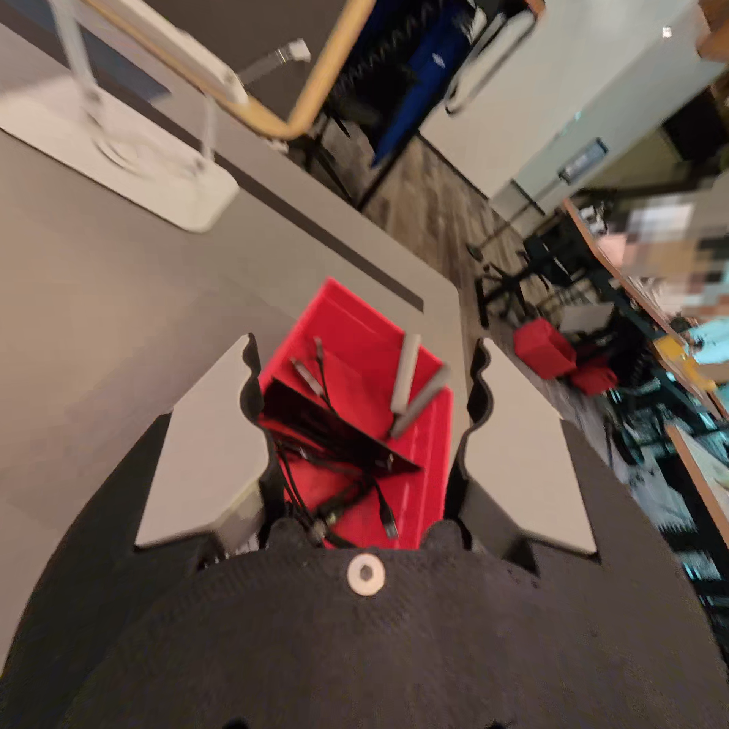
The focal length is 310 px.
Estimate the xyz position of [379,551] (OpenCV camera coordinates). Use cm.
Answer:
(0.3, 3.2, 5.3)

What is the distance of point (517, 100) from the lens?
352.6 centimetres

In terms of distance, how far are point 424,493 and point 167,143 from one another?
0.593 m

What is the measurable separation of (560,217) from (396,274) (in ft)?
8.769

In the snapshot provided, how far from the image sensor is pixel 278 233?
19.84 inches

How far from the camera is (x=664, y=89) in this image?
442.2 cm

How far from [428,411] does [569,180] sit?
3119mm

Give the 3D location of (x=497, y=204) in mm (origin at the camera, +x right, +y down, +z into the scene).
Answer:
(2017, -2418, 4622)

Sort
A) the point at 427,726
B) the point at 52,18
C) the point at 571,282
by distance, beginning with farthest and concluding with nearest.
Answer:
the point at 571,282
the point at 52,18
the point at 427,726

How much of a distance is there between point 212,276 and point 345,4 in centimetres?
33.0

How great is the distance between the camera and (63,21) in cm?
31.1

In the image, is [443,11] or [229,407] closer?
[229,407]

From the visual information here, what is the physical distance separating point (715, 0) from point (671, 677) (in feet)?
26.543

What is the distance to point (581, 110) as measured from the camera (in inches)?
153.57

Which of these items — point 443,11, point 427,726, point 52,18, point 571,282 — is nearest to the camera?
point 427,726

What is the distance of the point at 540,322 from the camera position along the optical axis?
252.7 centimetres

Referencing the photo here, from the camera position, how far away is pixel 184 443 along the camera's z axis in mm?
77

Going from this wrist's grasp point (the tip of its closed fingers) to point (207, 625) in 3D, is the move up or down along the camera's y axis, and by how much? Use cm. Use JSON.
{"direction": "down", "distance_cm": 5.2}

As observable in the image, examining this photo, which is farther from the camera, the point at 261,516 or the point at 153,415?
the point at 153,415

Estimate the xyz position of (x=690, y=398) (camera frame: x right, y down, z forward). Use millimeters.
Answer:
(3022, 311, 2835)

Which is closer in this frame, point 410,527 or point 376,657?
point 376,657

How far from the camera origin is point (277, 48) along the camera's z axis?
316 mm

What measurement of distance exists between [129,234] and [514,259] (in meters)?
4.385

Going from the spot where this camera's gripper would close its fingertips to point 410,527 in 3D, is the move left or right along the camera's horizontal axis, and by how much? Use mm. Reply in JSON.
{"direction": "right", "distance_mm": 46}

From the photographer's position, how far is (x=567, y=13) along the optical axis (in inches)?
118.02

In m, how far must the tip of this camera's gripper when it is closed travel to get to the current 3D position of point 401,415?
0.263

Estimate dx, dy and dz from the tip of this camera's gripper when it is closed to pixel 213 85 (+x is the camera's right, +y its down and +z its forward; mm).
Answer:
(-151, -263, 153)
